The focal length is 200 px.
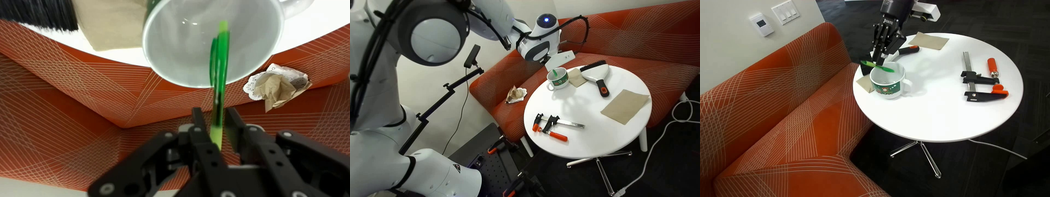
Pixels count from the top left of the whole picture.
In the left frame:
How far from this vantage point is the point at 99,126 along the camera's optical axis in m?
1.022

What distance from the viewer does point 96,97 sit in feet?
2.921

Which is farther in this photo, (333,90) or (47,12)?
(333,90)

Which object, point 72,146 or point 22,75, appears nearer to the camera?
point 22,75

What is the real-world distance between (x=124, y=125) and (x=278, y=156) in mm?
1112

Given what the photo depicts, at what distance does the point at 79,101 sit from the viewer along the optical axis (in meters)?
0.906

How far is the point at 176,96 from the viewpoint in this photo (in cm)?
91.4

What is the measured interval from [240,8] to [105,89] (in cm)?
72.6

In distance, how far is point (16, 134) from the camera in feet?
2.215

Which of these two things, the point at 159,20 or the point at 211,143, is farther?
the point at 159,20

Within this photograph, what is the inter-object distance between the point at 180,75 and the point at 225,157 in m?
0.812

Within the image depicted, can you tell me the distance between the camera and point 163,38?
21.3 cm

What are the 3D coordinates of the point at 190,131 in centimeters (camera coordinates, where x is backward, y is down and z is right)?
(-12.6, 2.0, 0.8)

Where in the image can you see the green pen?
[223, 54]

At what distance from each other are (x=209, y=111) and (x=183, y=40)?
825mm

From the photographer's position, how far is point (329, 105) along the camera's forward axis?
86.5 cm

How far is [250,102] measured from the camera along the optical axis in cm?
98.9

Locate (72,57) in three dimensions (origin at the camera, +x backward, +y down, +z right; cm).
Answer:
(-67.9, -13.9, -35.5)
